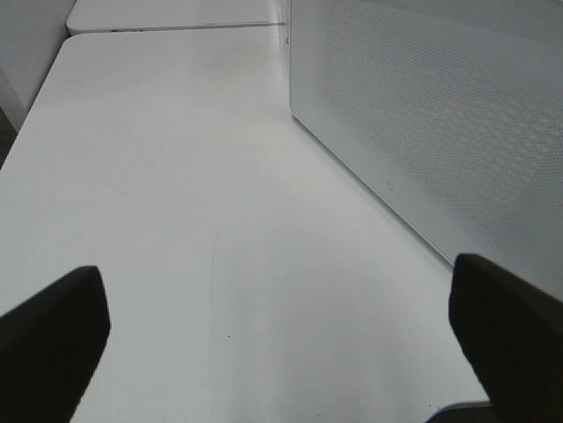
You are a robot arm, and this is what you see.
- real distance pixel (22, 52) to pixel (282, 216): 416 mm
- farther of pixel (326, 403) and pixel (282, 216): pixel (282, 216)
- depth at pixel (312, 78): 465 mm
